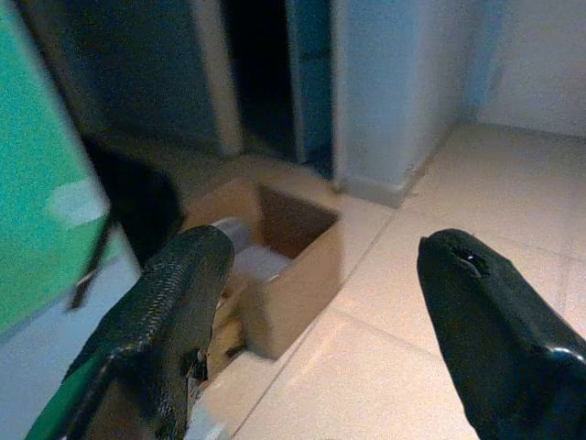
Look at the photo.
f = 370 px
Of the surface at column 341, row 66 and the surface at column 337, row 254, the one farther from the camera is the surface at column 341, row 66.
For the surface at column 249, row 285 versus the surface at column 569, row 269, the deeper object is the surface at column 569, row 269.
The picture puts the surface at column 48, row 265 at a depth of 408 millimetres.
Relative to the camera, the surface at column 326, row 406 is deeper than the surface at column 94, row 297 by 392 millimetres.
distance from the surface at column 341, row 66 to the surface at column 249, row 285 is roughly 767 millimetres
